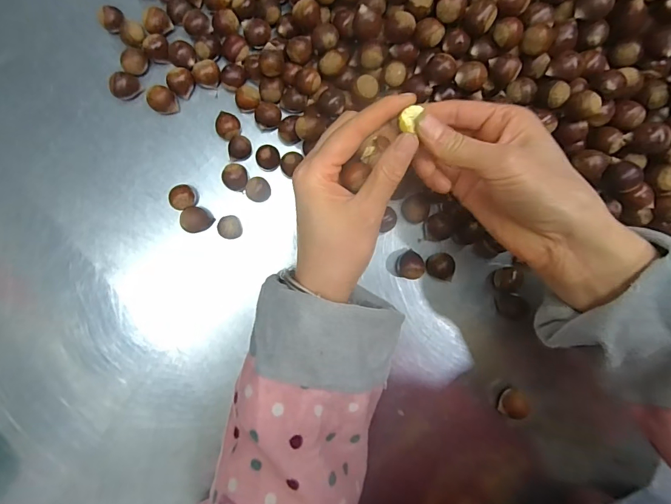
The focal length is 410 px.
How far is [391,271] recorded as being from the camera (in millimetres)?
368

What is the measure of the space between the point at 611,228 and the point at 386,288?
0.172 metres

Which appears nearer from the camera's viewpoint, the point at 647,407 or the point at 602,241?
the point at 602,241

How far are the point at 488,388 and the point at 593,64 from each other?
0.917 ft

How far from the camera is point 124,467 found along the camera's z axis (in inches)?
13.83

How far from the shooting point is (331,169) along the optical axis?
0.268 metres

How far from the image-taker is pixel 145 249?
346mm

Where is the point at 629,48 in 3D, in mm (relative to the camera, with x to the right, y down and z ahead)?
(217, -153, 308)

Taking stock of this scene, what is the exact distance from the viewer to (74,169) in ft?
1.088

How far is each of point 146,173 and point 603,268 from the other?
1.125 ft

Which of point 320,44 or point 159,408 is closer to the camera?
point 320,44

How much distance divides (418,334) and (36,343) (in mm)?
328

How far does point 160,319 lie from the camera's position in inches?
13.90

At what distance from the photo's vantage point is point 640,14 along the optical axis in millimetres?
294

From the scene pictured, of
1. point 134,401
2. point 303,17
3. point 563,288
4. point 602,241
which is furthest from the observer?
point 134,401

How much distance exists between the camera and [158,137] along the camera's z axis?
339 millimetres

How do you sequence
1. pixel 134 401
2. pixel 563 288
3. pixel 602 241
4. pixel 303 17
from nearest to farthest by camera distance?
pixel 602 241, pixel 563 288, pixel 303 17, pixel 134 401

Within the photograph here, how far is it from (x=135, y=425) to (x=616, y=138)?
17.76 inches

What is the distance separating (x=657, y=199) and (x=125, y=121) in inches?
17.41

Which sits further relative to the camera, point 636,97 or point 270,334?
point 636,97

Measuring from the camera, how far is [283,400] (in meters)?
0.287

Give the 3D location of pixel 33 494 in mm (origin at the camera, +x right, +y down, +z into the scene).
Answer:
(-253, 199, 344)

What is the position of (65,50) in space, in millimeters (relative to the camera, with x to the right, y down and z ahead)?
(-238, -177, 323)
